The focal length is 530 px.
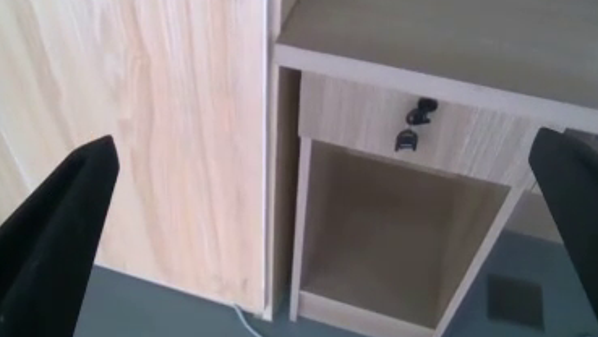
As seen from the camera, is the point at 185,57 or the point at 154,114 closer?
the point at 185,57

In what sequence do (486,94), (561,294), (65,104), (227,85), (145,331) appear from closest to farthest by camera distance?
(486,94) < (227,85) < (65,104) < (145,331) < (561,294)

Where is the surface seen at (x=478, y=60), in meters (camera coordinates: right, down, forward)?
(0.185, -0.111, 0.560)

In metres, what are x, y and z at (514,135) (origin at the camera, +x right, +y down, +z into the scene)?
(0.230, -0.035, 0.581)

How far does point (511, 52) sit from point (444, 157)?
0.135 meters

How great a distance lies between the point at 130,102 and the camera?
663 millimetres

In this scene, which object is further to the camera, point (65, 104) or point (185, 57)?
point (65, 104)

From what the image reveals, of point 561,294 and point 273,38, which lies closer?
point 273,38

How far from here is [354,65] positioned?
1.805ft

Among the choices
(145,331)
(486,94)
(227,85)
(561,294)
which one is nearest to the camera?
(486,94)

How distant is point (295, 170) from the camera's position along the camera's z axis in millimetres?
794

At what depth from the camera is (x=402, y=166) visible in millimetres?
1143

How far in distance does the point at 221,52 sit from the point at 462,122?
0.273 m

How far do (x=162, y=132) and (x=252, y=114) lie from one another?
0.136 metres

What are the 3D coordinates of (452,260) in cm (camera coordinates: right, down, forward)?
(25.9, 15.7, 91.3)

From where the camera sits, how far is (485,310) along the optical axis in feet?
3.546

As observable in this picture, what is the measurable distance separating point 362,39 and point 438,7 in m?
0.116

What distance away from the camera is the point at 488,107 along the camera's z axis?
1.789 feet

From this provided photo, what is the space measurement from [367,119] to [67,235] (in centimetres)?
52.8

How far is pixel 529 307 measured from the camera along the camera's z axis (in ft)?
3.583

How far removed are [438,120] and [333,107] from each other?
11.7 cm

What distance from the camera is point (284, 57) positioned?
562 mm

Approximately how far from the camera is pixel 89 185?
0.110 meters
